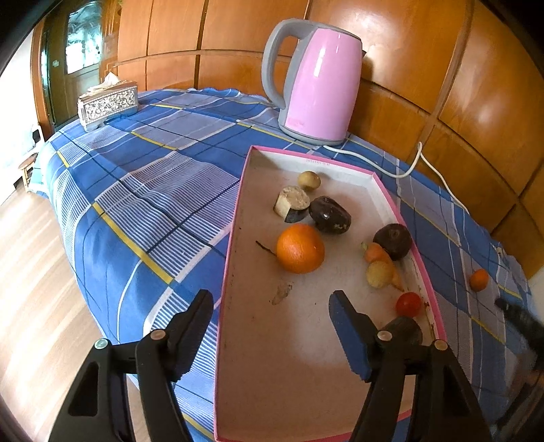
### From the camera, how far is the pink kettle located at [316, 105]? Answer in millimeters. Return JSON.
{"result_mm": 309}

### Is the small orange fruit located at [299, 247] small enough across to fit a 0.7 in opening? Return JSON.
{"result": false}

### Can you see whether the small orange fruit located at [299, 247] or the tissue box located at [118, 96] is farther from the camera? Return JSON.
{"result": "tissue box"}

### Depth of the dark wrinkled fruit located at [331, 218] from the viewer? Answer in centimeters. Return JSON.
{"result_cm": 19.1}

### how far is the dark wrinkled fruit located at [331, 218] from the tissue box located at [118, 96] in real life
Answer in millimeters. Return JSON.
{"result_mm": 575}

